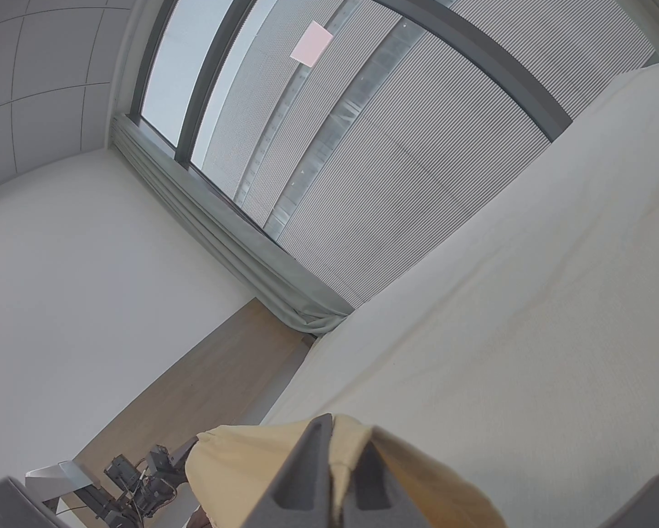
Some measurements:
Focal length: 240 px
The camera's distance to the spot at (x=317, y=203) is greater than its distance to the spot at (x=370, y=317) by 32.4 cm.
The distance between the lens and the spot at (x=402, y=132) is 93.4 cm.
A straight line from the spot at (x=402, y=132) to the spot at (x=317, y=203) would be 52.8 cm long.
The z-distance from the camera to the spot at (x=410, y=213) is 104.4 cm.
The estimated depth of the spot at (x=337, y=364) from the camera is 74.5 cm.
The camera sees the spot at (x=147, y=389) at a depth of 77.9 cm.
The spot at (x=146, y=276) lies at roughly 116.3 cm from the camera.
